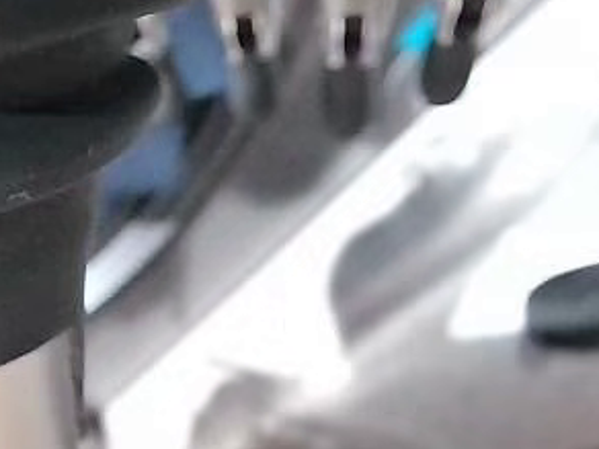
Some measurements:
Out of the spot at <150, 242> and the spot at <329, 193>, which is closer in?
spot at <150, 242>
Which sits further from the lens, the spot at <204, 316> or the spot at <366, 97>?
spot at <204, 316>
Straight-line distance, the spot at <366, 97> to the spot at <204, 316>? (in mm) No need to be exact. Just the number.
460
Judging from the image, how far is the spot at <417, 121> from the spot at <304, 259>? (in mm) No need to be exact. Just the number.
152
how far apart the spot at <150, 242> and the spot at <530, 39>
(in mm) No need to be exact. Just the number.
334
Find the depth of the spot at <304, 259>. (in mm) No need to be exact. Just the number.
588
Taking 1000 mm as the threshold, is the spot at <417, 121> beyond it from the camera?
no
